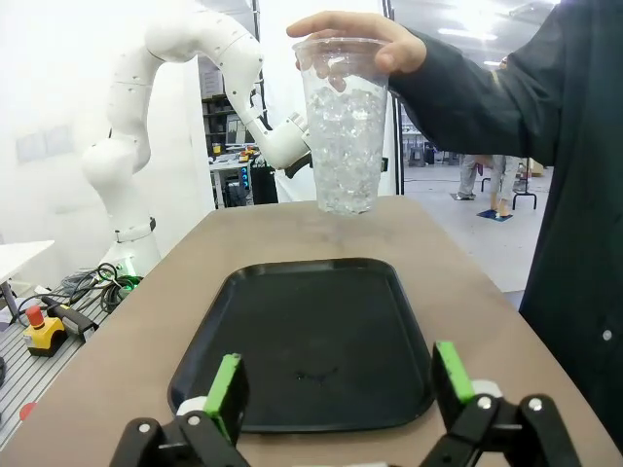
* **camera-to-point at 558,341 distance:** 1 foot
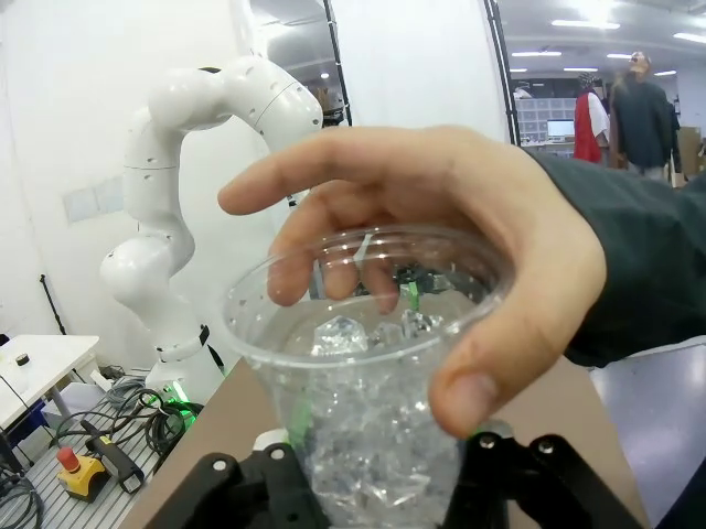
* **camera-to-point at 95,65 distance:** 5 feet
